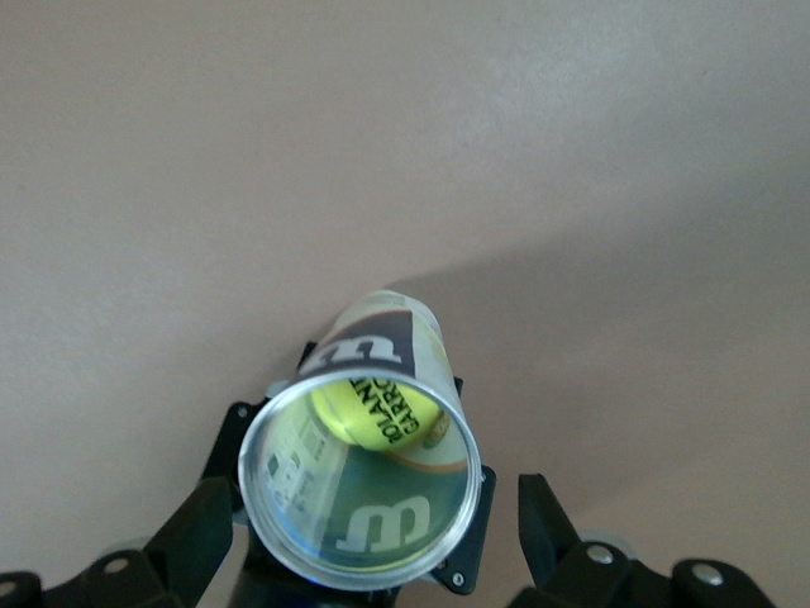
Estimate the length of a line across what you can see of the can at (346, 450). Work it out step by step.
Real size ~ 7.4 cm
Opposite edges: (240, 485), (463, 414)
Size in the image = sqrt((463 - 240)**2 + (485 - 414)**2) = 234 px
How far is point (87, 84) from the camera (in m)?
0.317
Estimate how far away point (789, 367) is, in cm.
35.7
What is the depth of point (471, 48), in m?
0.319
